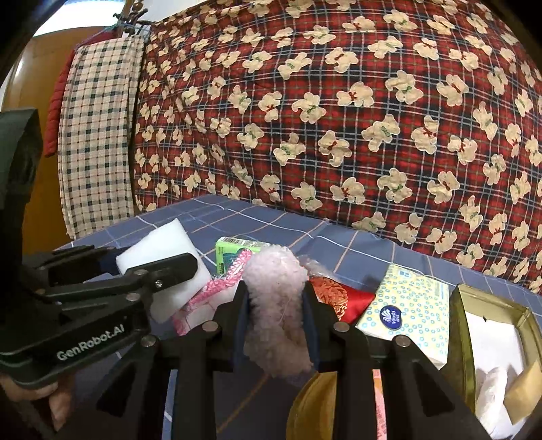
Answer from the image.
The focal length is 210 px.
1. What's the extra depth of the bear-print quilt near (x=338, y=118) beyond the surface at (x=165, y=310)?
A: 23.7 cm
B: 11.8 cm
A
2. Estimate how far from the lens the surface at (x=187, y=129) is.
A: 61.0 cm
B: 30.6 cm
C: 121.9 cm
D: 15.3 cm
A
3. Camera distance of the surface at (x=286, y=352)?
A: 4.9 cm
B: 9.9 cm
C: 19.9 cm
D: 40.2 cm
B
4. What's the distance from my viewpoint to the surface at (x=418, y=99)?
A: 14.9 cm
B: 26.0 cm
B
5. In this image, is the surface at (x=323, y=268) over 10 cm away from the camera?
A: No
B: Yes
B
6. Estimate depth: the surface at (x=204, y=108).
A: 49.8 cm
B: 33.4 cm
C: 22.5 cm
A
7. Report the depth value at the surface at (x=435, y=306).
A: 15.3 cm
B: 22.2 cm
A
